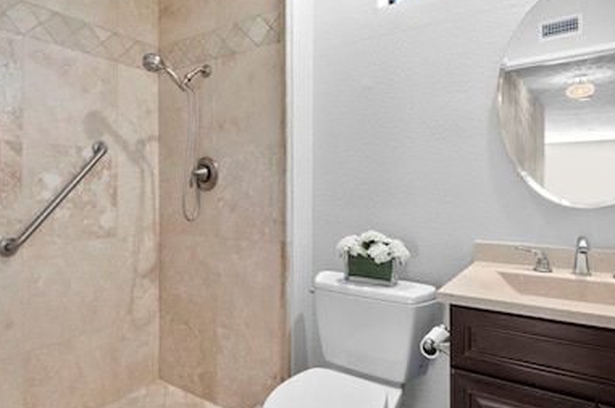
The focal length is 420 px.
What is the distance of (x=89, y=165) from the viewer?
1.89 meters

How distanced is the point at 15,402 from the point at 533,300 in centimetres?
196

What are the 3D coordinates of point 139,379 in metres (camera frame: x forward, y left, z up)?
(2.22, 0.91, -0.94)

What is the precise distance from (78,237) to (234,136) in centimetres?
89

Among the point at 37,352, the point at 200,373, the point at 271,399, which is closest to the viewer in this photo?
the point at 271,399

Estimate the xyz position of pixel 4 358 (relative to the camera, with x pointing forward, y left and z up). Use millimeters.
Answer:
(1643, 1256, -637)

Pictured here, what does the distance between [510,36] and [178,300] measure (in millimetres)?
1930

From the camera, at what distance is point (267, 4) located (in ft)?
6.25

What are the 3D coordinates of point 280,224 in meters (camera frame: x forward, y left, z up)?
(1.90, 0.14, -0.09)

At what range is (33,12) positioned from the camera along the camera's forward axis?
5.59 ft

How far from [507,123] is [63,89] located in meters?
1.86

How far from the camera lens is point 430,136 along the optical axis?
173 centimetres

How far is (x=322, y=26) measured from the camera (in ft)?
6.42

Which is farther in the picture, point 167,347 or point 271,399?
point 167,347

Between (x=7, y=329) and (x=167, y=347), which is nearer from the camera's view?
(x=7, y=329)

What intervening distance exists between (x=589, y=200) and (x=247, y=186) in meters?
1.30

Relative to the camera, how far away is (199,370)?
217 centimetres

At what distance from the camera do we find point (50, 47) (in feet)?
5.79

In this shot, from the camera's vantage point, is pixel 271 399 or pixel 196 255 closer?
pixel 271 399

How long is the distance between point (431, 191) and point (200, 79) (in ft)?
4.08

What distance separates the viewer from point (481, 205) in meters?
1.65

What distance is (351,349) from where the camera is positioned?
162 cm

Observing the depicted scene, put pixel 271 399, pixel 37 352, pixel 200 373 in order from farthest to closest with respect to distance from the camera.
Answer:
pixel 200 373, pixel 37 352, pixel 271 399
